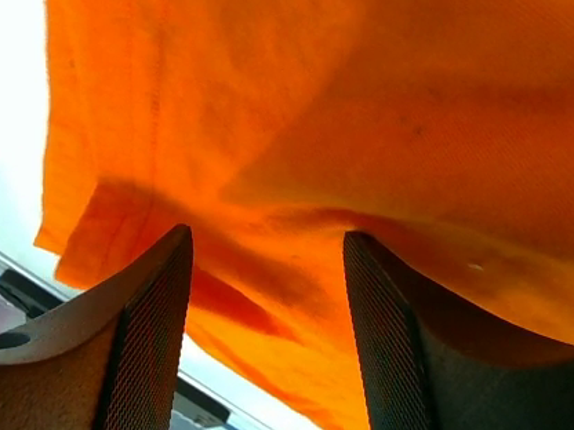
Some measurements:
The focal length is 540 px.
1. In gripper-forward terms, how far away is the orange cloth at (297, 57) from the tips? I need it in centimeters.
Around 0.7 centimeters to go.
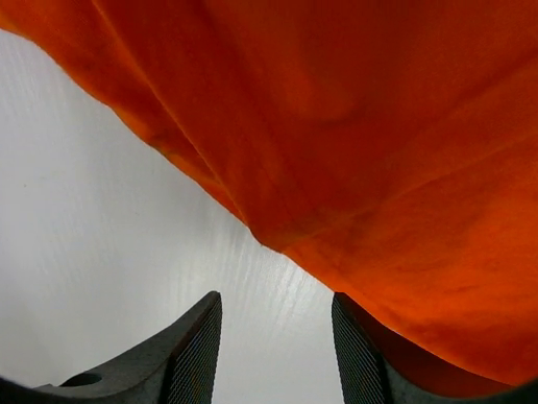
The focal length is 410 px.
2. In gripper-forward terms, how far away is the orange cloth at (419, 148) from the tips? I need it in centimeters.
Around 1.7 centimeters to go.
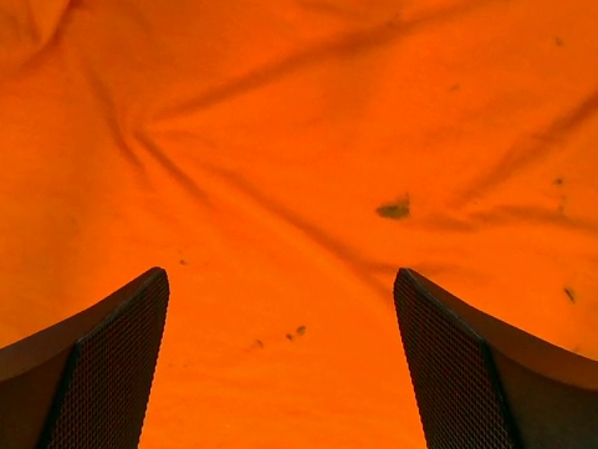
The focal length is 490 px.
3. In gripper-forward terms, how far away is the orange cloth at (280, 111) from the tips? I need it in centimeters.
Around 14.5 centimeters to go.
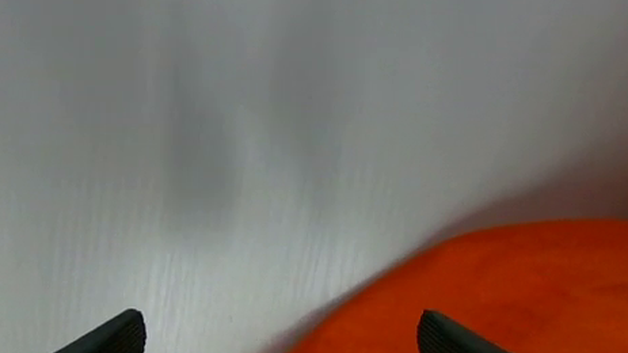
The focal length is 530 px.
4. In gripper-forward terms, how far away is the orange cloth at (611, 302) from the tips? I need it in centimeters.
Around 6.9 centimeters to go.
